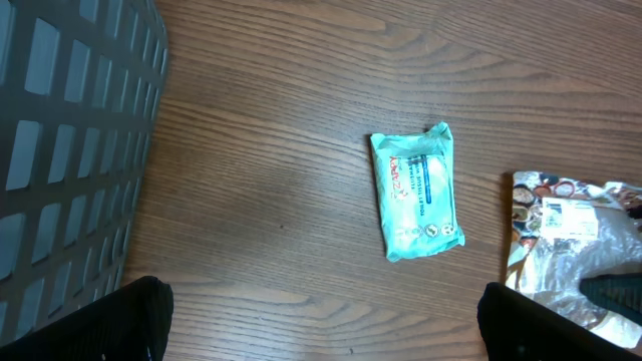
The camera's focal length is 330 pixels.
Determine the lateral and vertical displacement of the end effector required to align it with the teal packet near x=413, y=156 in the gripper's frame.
It's 8.7 cm to the right and 4.3 cm down in the gripper's frame.
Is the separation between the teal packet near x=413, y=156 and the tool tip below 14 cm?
no
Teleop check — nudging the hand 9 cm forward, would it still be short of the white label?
yes
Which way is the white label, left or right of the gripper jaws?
Easy: right.
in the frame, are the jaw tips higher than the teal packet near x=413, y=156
No.
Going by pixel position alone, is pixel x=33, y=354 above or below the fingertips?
In the camera image, pixel x=33, y=354 is below the fingertips.
